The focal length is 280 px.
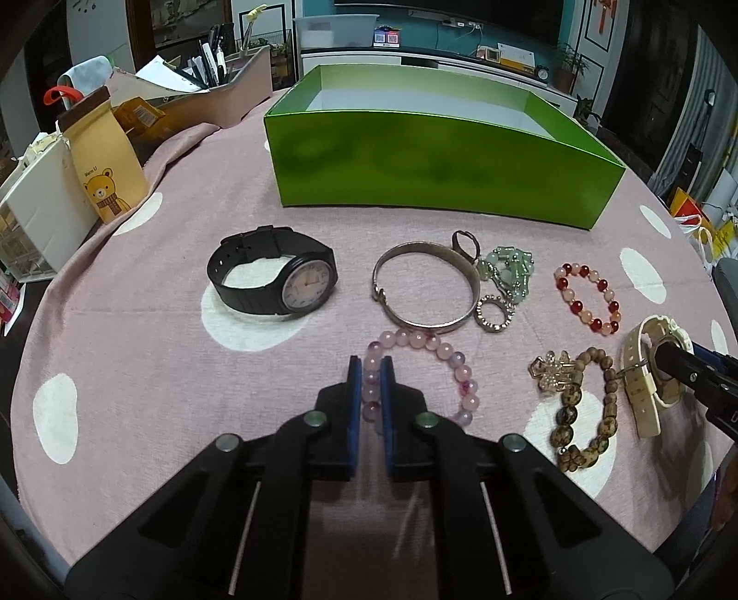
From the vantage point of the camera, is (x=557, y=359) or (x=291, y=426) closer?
(x=291, y=426)

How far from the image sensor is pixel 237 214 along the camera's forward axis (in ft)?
0.63

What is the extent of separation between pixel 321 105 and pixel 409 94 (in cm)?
10.9

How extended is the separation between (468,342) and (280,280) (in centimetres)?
9.7

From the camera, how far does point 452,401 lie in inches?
4.75

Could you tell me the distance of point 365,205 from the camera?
7.83 inches

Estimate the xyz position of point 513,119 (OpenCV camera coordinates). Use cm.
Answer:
(19.4, -23.4, 29.4)

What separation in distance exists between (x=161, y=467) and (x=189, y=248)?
5.76 inches

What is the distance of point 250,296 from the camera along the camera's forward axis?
0.13 m

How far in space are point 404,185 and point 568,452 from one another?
0.620 ft

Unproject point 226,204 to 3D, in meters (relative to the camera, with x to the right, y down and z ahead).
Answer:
(-0.116, -0.072, 0.202)

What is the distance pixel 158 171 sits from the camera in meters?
0.23

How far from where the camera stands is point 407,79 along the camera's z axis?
0.27 m

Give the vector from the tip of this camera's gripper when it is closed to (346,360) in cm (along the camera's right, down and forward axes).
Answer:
(-1.1, -0.3, 0.1)

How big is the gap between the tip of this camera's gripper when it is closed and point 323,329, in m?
0.03

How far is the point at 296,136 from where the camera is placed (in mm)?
151

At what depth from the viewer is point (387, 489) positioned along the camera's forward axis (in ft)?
0.32

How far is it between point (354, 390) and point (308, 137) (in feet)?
0.47

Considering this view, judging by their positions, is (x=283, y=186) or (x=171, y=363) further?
(x=283, y=186)

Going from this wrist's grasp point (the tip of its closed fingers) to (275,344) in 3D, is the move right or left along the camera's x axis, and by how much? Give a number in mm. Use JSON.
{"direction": "left", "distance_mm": 47}

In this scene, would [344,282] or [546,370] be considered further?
[344,282]

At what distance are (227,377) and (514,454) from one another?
0.13 metres

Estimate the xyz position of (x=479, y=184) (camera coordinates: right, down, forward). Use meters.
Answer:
(0.077, -0.075, 0.177)

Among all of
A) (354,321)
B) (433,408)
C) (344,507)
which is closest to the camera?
(344,507)

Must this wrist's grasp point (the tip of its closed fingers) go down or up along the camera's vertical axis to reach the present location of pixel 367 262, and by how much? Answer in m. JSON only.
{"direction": "up", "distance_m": 0.053}

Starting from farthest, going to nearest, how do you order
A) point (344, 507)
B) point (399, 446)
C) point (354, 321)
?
point (354, 321) → point (344, 507) → point (399, 446)

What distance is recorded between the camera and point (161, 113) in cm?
23.8
